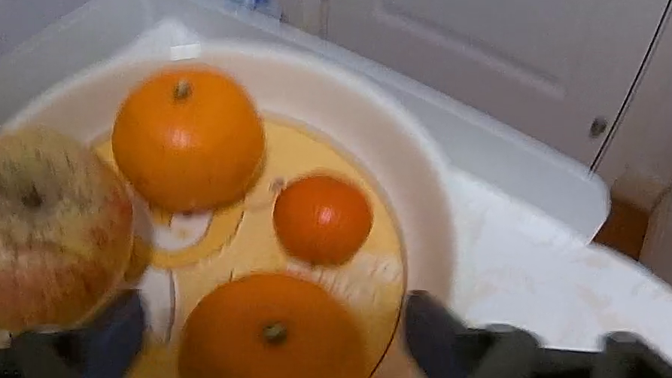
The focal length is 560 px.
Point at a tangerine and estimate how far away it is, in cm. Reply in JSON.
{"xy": [323, 216], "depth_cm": 20.1}
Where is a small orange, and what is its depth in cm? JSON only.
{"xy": [272, 372], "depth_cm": 14.7}
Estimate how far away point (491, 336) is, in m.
0.10
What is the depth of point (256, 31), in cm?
27.1
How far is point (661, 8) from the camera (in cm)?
83.7
